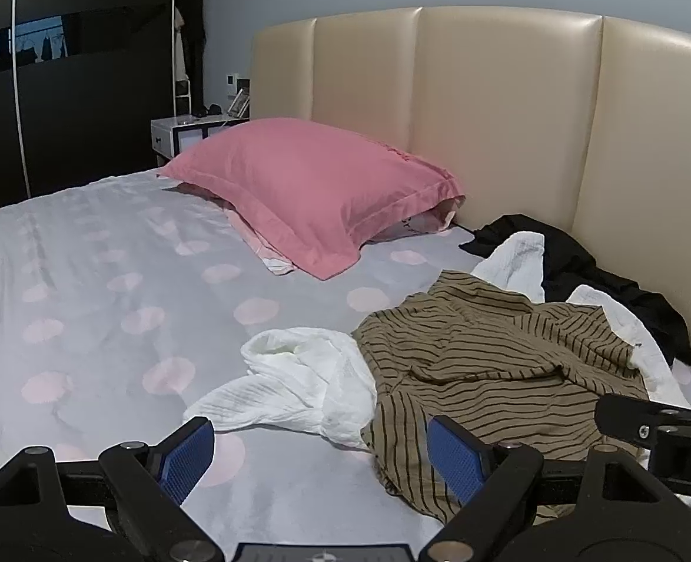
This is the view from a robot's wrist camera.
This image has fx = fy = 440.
what is distance between the bed located at (44,278) and the pink pillow located at (314,191)
Answer in a sentence. Answer: That's roughly 53 cm.
what is distance between the spot at pixel (595,230) and the spot at pixel (536,377)
Answer in a sentence. Answer: That's roughly 42 cm.
what is distance between the spot at pixel (206,355) and the spot at pixel (248,55)
Answer in a sentence. Answer: That's roughly 150 cm.
what is distance between the spot at pixel (572,129) and the spot at pixel (80,317)
Answer in a sentence. Answer: That's roughly 87 cm.
Of the two, the spot at pixel (572,129) and the spot at pixel (379,435), which one is farther back? Tell me briefly. Answer: Probably the spot at pixel (572,129).
